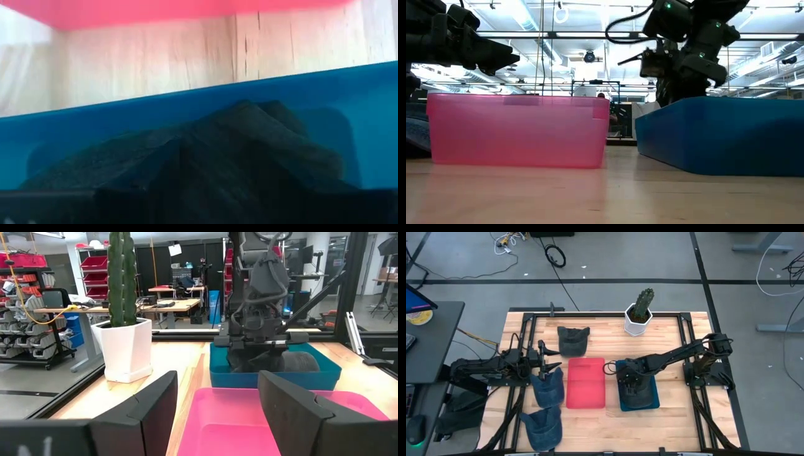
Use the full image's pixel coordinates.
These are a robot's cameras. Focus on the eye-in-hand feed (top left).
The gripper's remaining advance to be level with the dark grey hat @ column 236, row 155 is 0.7 inches.
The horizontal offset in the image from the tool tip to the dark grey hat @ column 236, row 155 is 0.6 inches to the right.
